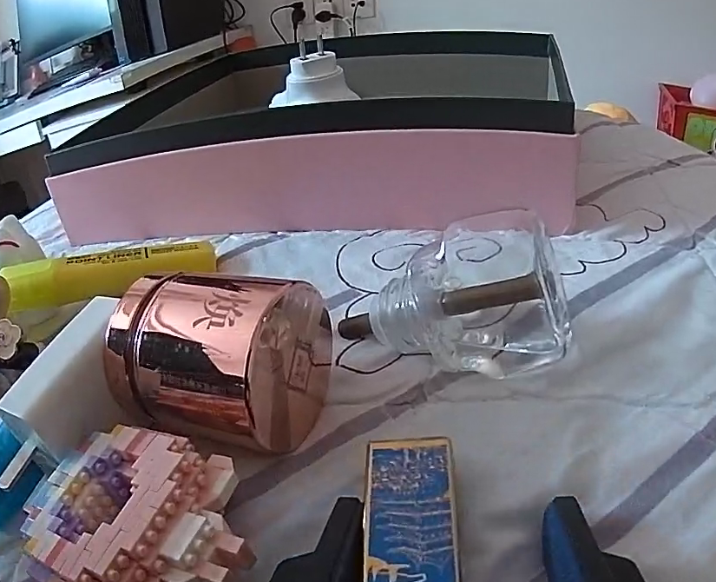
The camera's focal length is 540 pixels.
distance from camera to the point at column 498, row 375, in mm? The depth is 150 mm.
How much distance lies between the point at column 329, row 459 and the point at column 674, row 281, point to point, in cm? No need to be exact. 14 cm or so.
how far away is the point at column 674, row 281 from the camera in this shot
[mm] It's 175 mm away.
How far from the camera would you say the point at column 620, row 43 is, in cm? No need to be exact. About 112 cm.
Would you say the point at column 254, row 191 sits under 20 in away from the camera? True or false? true
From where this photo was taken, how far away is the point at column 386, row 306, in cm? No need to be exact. About 16 cm.
